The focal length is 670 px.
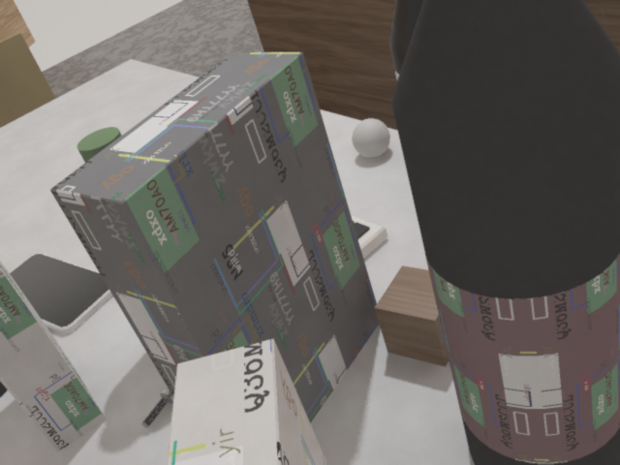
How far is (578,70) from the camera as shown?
0.23 metres

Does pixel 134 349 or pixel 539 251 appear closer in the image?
pixel 539 251

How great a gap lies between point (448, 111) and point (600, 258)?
0.298 feet

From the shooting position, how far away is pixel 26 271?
0.69 m

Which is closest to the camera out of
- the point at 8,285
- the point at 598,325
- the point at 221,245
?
the point at 598,325

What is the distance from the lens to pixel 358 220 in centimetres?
59.7

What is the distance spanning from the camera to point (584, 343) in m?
0.29

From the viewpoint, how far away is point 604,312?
0.29 meters

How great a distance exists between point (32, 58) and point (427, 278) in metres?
2.51

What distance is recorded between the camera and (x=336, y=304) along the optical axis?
0.45m

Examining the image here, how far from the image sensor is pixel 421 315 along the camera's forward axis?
0.44 m

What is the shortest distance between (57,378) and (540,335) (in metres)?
0.34

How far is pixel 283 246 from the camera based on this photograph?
0.40 m

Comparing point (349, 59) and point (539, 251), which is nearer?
point (539, 251)

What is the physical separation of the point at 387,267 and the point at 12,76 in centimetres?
241.2

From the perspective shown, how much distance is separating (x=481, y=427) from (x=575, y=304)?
0.10 meters

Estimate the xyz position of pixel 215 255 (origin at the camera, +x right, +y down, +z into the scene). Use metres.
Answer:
(-0.049, 0.012, 0.352)

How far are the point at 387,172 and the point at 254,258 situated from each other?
32.3 cm

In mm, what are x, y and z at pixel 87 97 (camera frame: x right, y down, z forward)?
(-366, -223, 1107)

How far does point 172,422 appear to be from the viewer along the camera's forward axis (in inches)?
9.67

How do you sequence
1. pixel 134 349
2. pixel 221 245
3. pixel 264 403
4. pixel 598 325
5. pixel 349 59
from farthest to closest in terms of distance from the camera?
pixel 349 59
pixel 134 349
pixel 221 245
pixel 598 325
pixel 264 403

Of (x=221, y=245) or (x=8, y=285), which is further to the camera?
(x=8, y=285)

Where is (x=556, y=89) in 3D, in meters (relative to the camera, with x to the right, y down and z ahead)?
(0.083, -0.048, 0.227)
